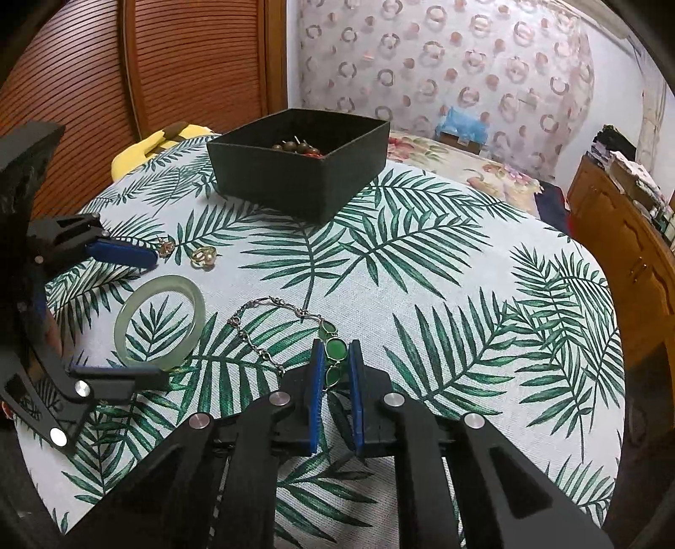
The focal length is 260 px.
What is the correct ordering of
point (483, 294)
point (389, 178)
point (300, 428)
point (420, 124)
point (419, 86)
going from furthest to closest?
point (420, 124) → point (419, 86) → point (389, 178) → point (483, 294) → point (300, 428)

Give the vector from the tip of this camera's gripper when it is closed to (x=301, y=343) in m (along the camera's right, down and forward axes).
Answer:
(-0.019, -0.006, 0.005)

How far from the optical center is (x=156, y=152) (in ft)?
1.737

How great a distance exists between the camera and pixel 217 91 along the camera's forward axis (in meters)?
0.807

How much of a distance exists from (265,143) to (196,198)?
96mm

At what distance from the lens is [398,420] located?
0.071 m

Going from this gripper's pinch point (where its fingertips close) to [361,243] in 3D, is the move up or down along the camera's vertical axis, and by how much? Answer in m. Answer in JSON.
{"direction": "up", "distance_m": 0.066}

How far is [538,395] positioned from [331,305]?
139 millimetres

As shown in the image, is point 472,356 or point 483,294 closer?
point 472,356

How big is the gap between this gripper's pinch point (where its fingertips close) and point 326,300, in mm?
37

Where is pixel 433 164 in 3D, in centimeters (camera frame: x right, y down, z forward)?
(40.5, -50.2, 94.4)

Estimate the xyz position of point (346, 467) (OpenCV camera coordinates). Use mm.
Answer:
(4, 80, 94)

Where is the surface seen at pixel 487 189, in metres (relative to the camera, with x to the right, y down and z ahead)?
(0.590, -0.372, 0.846)

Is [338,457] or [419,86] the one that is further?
[419,86]

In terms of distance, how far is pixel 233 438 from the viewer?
64 millimetres

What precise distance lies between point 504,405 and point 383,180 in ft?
0.737

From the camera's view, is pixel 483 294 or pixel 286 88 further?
pixel 286 88

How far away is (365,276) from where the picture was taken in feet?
0.537

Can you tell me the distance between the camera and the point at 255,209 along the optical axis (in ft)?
0.693

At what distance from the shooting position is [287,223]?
0.198 meters

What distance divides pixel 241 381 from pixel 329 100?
231.2 centimetres

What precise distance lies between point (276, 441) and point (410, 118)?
2.142 metres

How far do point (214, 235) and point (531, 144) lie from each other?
2.104 m

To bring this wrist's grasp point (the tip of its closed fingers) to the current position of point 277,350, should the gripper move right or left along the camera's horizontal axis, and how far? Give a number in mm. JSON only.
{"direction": "left", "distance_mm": 32}

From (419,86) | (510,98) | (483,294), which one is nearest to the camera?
(483,294)

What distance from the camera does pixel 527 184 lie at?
914 millimetres

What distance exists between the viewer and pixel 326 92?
68.45 inches
